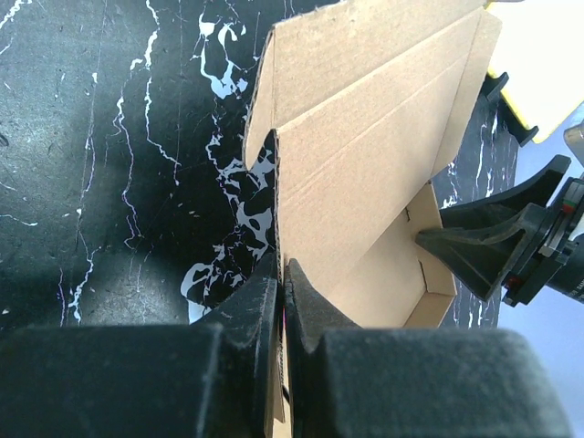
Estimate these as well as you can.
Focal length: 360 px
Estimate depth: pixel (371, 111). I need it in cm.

~15.3 centimeters

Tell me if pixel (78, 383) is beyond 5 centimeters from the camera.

no

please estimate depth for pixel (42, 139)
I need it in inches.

~5.7 inches

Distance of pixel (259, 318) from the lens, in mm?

~84 millimeters

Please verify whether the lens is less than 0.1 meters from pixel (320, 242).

no

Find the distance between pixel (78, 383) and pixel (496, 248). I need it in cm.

~29.9 centimeters

